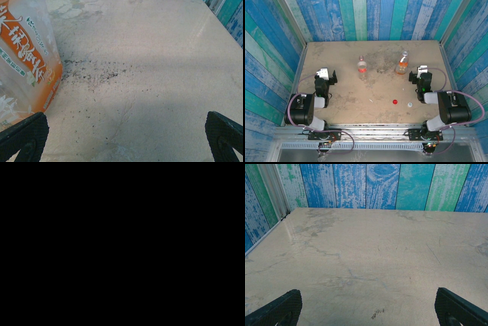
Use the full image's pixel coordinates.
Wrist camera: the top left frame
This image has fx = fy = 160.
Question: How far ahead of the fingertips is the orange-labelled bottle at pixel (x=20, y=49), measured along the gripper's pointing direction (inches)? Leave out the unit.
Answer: 1.6

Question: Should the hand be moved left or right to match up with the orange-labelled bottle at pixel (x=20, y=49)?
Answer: left

